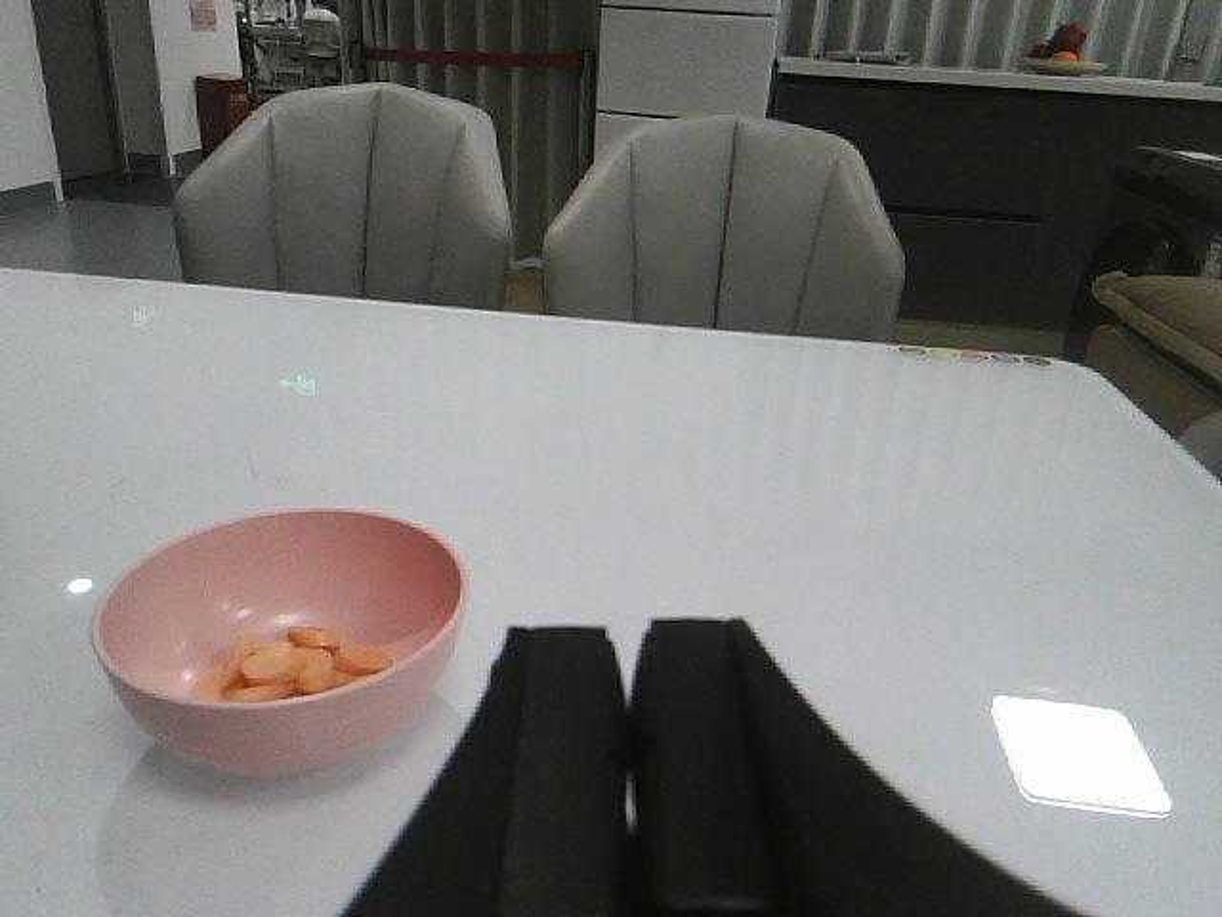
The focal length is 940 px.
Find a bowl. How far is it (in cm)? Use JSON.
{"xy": [363, 574], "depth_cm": 42.2}
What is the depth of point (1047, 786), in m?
0.37
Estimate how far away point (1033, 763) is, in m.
0.38
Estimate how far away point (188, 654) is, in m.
0.38
